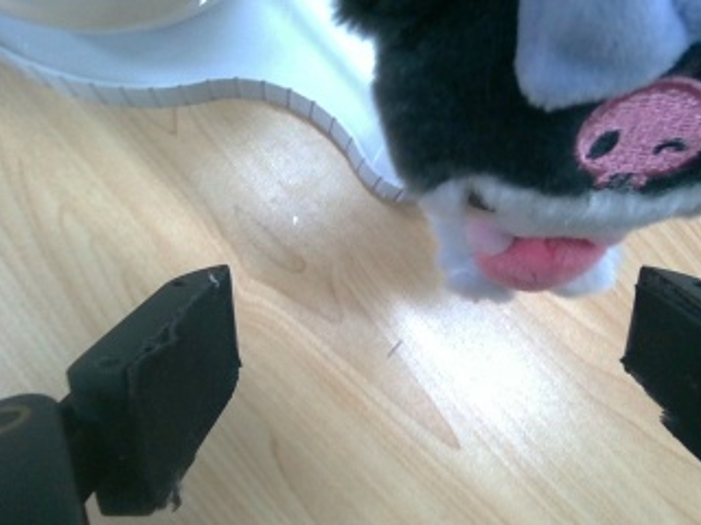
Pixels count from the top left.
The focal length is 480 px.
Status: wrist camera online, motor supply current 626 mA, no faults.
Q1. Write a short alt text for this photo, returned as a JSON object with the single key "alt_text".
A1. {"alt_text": "A black and white plush toy above a light wooden surface, beside a white wavy-edged object, with dark gripper fingers at the sides."}

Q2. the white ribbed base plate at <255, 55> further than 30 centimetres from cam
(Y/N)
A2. N

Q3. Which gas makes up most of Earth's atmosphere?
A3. Nitrogen makes up most of Earth's atmosphere.

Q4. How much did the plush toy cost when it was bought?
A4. The photo doesn't show a price, so I can't tell what the toy cost.

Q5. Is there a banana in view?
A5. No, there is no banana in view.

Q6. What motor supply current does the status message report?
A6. The reported motor supply current is 626 mA.

